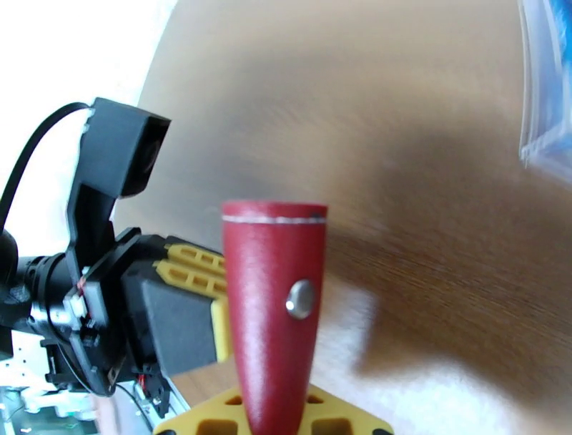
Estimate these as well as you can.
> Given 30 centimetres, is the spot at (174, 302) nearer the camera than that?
yes
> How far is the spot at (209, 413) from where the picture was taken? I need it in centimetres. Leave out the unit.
6.6
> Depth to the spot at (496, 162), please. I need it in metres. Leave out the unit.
0.105
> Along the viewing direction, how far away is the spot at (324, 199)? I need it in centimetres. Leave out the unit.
17.4
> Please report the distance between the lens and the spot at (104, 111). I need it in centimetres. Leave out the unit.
11.0
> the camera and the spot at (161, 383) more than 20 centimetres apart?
yes
